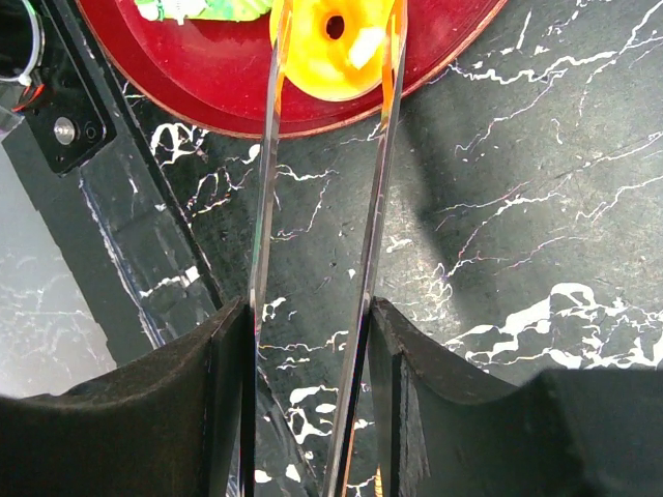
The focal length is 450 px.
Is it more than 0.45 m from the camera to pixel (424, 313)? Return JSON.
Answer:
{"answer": false}
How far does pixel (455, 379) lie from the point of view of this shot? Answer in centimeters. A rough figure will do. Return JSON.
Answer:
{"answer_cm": 8}
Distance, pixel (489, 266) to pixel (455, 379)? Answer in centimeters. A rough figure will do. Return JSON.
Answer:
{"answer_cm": 19}
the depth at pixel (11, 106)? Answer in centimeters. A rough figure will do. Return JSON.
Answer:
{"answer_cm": 35}
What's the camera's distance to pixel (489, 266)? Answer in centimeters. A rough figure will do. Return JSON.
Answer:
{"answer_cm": 25}
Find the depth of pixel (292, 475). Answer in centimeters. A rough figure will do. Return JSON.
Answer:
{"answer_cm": 33}
